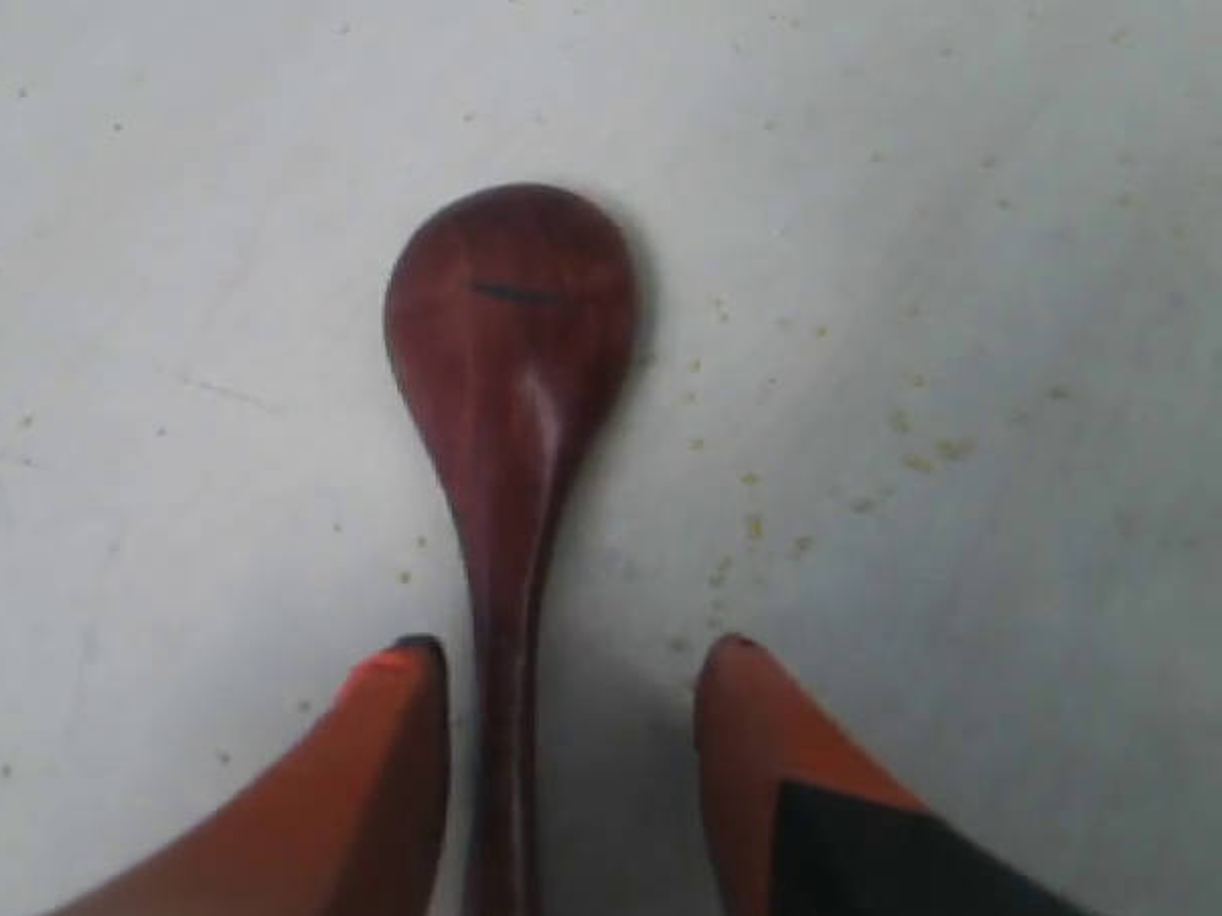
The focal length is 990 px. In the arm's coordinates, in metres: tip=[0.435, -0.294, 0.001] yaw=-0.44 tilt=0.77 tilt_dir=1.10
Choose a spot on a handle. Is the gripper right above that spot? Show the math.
Handle: pixel (507, 669)
Spot straight below the gripper: (579, 723)
Gap right in the image ≈ -0.009 m
Gap up in the image ≈ 0.006 m
Image right, in the arm's axes = (cos(yaw), sin(yaw)) = (cos(-0.44), sin(-0.44)) = (0.905, -0.426)
Image up, in the arm's axes = (-sin(yaw), cos(yaw)) = (0.426, 0.905)
Move = gap right * image right + gap up * image up = -0.009 * (0.905, -0.426) + 0.006 * (0.426, 0.905) = (-0.006, 0.009) m
Target = tip + move = (0.435, -0.294) + (-0.006, 0.009) = (0.429, -0.285) m
Length of the move = sqrt((-0.006)^2 + 0.009^2) = 0.011 m
Lined up (within 0.02 m)? 0.011 < 0.02, so yes
